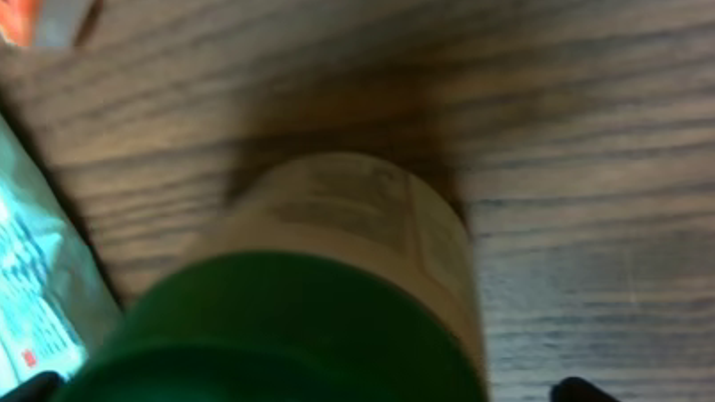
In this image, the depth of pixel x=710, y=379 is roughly 15 cm.
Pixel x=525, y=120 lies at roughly 14 cm from the camera.
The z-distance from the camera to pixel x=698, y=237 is 14 cm.
